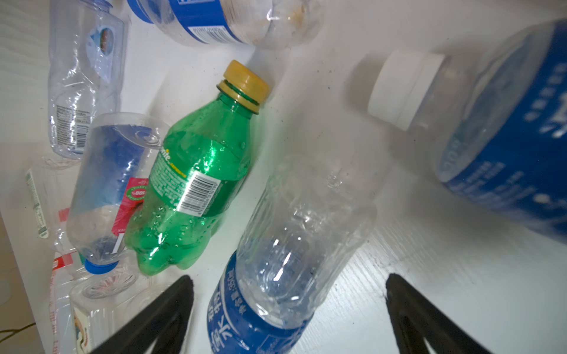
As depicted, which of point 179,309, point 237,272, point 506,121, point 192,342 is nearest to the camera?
point 506,121

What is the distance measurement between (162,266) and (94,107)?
0.634ft

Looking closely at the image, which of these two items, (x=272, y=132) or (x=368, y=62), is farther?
(x=272, y=132)

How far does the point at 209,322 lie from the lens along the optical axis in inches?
4.67

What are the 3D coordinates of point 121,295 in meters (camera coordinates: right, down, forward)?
(-0.186, 0.127, 0.221)

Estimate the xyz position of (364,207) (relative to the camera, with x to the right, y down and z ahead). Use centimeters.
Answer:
(5.3, 2.2, 13.8)

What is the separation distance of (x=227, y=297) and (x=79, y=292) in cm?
22.6

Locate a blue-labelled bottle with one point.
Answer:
[285,251]

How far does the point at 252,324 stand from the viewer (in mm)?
105

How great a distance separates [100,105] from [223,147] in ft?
0.663

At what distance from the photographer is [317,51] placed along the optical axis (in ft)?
0.463

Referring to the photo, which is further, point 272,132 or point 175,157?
point 272,132

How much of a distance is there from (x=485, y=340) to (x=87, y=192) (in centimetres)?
30.9

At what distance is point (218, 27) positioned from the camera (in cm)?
12.4

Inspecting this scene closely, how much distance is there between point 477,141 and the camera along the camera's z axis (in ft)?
0.230

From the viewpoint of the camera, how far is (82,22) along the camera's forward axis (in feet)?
0.657

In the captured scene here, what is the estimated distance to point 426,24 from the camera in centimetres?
11.3

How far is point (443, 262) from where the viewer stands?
121mm
